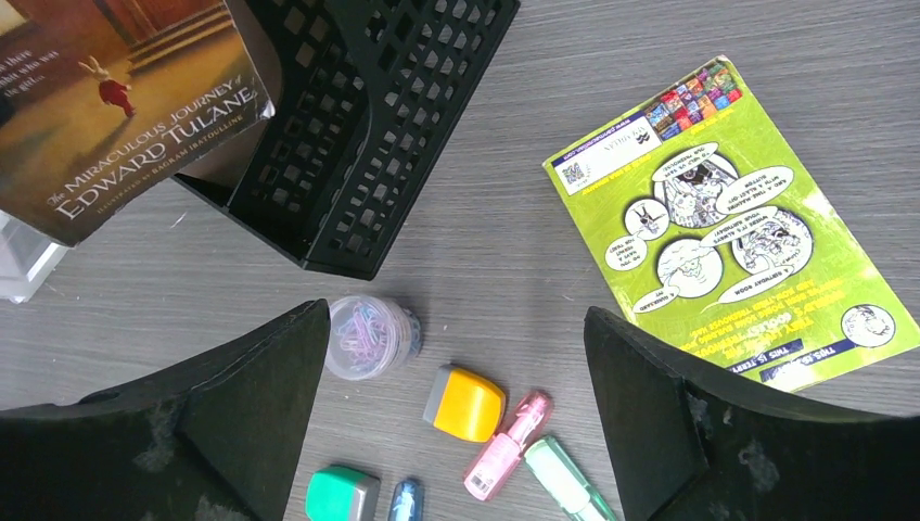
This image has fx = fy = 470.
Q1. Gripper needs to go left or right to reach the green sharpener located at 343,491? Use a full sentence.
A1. For alignment with the green sharpener located at 343,491, the direction of travel is left.

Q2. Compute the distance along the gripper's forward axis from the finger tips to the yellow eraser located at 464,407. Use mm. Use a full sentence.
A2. The remaining forward travel before the fingers are even with the yellow eraser located at 464,407 is 48 mm.

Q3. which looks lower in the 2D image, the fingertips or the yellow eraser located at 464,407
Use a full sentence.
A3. In the 2D image, the yellow eraser located at 464,407 appears lower than the fingertips.

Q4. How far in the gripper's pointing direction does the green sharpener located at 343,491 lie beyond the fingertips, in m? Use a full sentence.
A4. Moving straight along its axis, the tool tip reaches the level of the green sharpener located at 343,491 after 0.008 m.

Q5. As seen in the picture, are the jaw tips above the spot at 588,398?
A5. Yes.

